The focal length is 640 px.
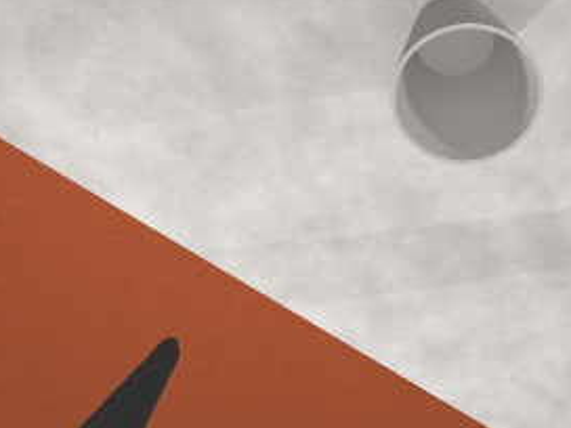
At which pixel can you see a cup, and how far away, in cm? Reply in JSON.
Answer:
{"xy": [464, 84], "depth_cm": 43.9}

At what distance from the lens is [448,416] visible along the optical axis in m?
2.00

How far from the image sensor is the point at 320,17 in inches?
17.72

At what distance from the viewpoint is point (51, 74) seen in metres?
0.51

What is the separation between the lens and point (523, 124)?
1.188ft

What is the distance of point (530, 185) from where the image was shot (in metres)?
0.50
